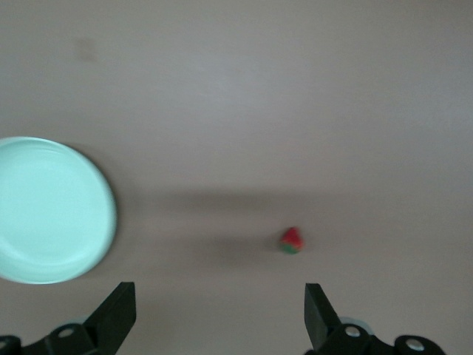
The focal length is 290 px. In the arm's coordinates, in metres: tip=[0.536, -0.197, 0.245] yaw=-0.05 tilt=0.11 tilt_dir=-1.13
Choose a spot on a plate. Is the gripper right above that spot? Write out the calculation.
Plate: at (44, 210)
Where the gripper would land: (222, 192)
Offset right in the image ≈ -0.249 m
Offset up in the image ≈ -0.016 m
Image right, in the arm's axes = (cos(yaw), sin(yaw)) = (cos(-0.05), sin(-0.05)) = (0.999, -0.050)
Image up, in the arm's axes = (-sin(yaw), cos(yaw)) = (0.050, 0.999)
Move = offset right * image right + offset up * image up = -0.249 * (0.999, -0.050) + (-0.016) * (0.050, 0.999) = (-0.250, -0.004) m
New position = tip + move = (0.536, -0.197) + (-0.250, -0.004) = (0.286, -0.201) m
Distance to move = sqrt((-0.250)^2 + (-0.004)^2) = 0.250 m
Lined up (within 0.02 m)? 0.250 >= 0.02, so no
